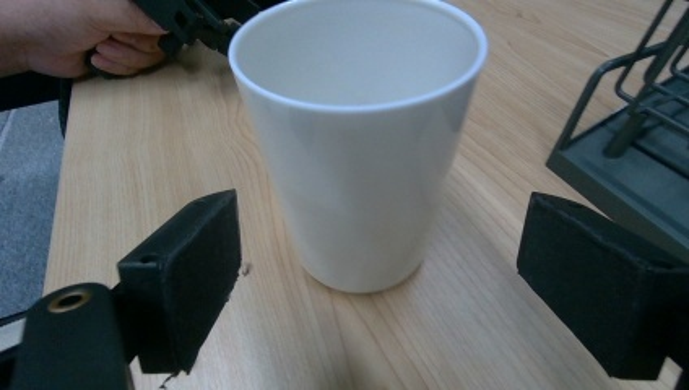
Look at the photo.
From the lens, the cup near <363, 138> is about 8.7 cm away.
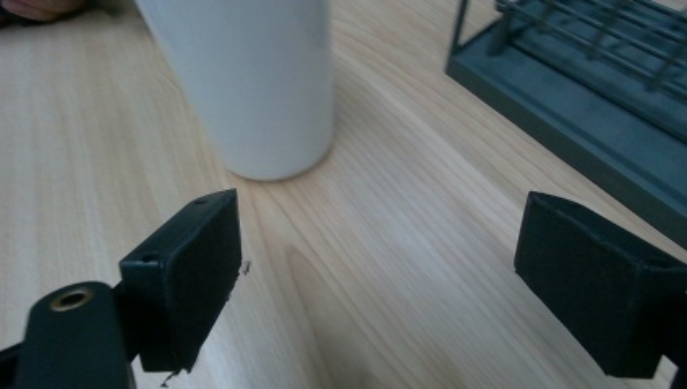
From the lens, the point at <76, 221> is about 17.0 cm away.
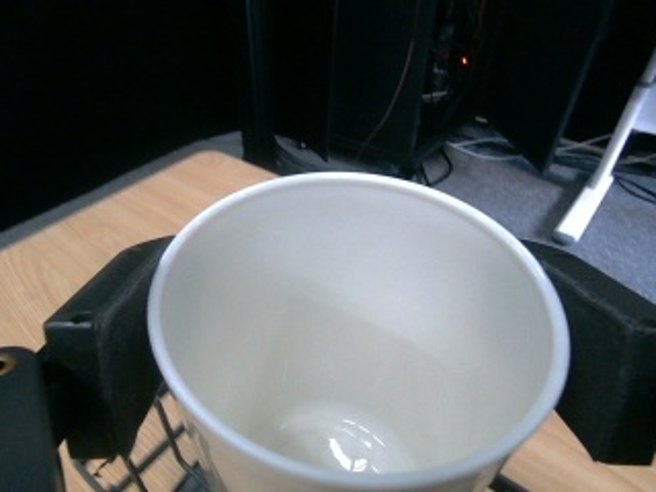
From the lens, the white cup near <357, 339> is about 13.4 cm away.
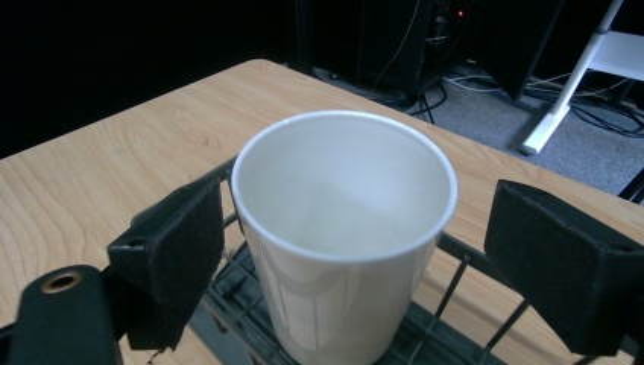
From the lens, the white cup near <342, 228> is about 16.7 cm away.
